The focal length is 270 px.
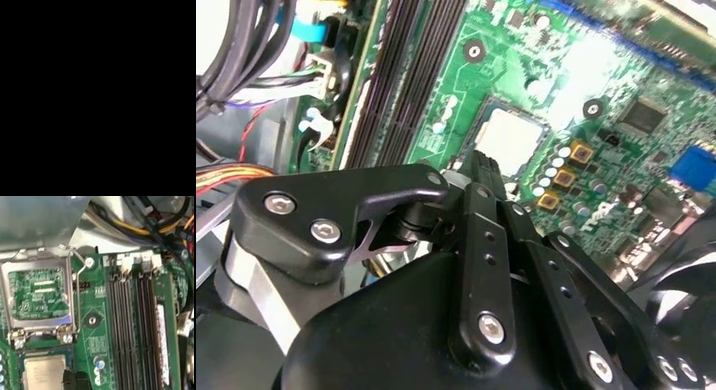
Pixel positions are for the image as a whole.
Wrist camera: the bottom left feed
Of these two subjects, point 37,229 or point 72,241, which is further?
point 72,241

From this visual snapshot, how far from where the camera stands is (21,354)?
19.7 centimetres

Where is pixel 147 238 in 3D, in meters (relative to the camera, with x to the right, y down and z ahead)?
(0.037, -0.040, 0.202)

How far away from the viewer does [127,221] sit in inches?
8.50

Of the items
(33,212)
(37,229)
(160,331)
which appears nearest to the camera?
(33,212)

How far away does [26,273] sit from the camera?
19.8 cm

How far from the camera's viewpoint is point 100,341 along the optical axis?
21.0cm

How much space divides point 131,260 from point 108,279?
0.02 metres

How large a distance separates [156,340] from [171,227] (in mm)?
82

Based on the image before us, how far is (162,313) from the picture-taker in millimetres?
191

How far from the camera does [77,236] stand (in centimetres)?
21.2

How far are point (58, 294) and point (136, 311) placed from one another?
0.198 ft

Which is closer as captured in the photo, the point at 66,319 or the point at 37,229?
the point at 37,229

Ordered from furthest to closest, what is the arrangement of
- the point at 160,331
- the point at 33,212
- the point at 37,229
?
the point at 160,331, the point at 37,229, the point at 33,212

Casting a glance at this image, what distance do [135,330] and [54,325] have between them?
6.2 centimetres

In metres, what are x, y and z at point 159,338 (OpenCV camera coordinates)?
(0.043, 0.032, 0.201)

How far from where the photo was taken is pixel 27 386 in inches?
7.78

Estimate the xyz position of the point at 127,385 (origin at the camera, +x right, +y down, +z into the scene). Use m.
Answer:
(0.022, 0.069, 0.212)

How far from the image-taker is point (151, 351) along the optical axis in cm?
21.1

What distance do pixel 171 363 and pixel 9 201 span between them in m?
0.15

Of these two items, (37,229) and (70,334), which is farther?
(70,334)

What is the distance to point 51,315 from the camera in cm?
20.4

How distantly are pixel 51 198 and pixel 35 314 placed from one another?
0.14 m
